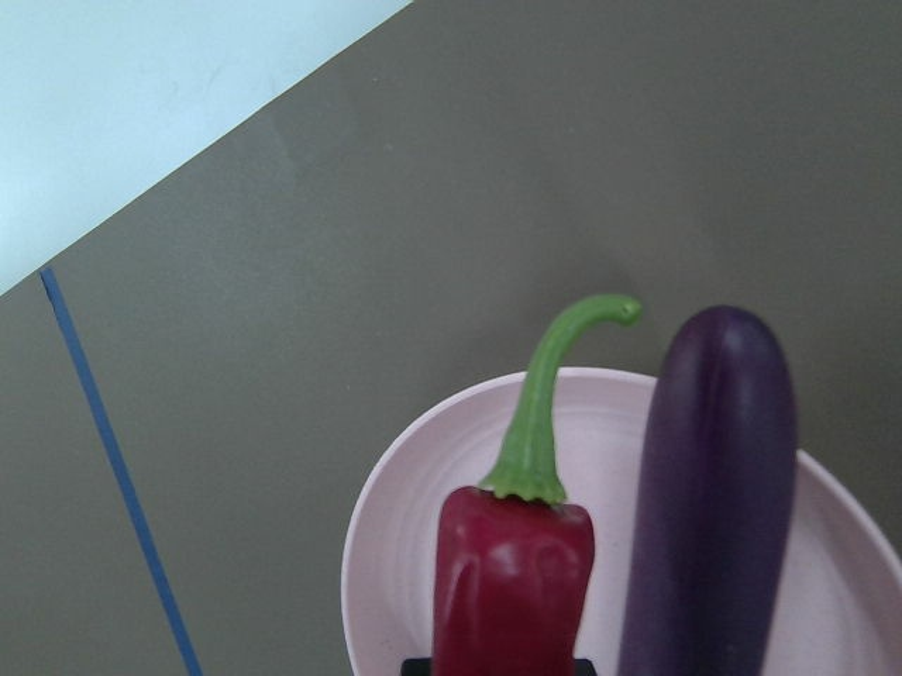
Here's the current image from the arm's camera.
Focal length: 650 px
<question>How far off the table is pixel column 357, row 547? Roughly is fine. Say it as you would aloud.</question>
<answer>One inch</answer>
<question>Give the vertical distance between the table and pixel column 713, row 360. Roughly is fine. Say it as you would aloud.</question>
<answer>One inch</answer>
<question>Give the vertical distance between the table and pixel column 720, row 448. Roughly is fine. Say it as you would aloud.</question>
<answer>One inch</answer>
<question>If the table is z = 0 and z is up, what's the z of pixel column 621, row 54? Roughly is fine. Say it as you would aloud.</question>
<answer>Zero inches</answer>
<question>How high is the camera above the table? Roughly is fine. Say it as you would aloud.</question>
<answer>Nine inches</answer>
